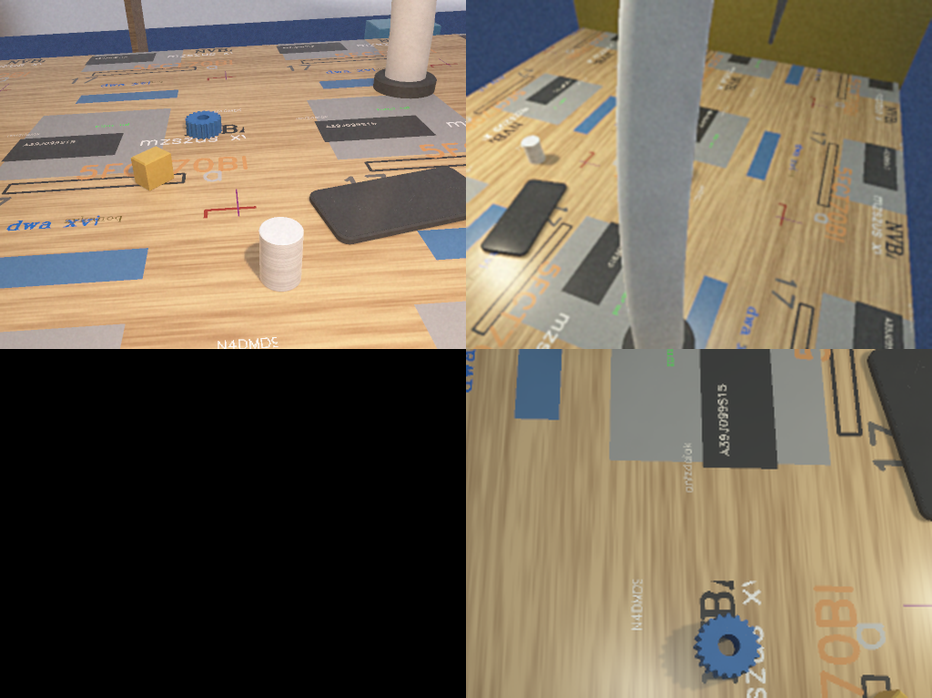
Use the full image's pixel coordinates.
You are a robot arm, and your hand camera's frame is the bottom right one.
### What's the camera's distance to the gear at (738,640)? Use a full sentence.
In camera coordinates, the gear at (738,640) has a depth of 409 millimetres.

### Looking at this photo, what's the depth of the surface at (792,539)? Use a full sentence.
The z-distance from the camera to the surface at (792,539) is 464 millimetres.

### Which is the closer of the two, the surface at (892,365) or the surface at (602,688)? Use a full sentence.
Looking at the surface at (892,365) and the surface at (602,688), the camera sits closer to the surface at (602,688).

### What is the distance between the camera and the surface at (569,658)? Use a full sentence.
Relative to the camera, the surface at (569,658) sits at a depth of 404 millimetres.

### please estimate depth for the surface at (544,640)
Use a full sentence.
In camera coordinates, the surface at (544,640) has a depth of 406 millimetres.

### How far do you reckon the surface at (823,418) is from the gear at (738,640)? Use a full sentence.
The distance separating the surface at (823,418) and the gear at (738,640) is roughly 212 millimetres.

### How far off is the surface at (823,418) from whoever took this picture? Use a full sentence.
In camera coordinates, the surface at (823,418) has a depth of 506 millimetres.

